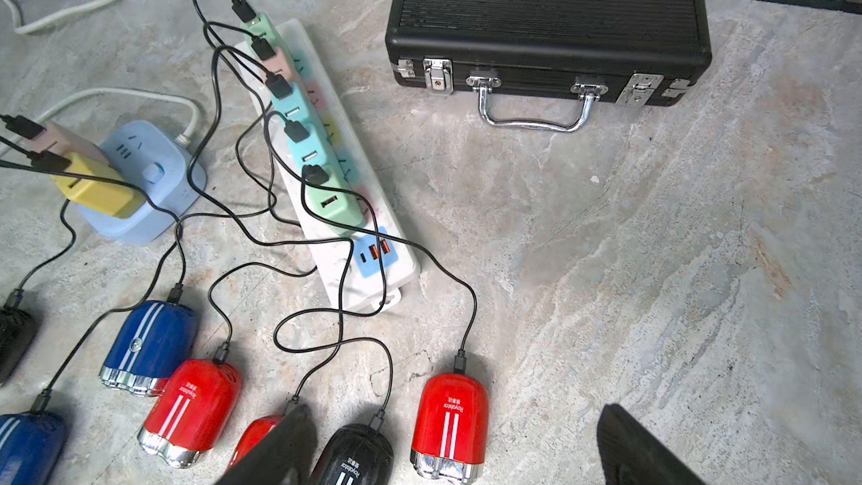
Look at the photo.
If x runs from the photo's left edge rightward, is the blue socket block at x=130, y=154's x minus the green adapter at x=330, y=198's x negative?
Answer:
yes
Suppose the blue socket block at x=130, y=154 gets carried past the white power strip at x=401, y=274 to its far side. Would it go right or left across the image?
Answer:
right
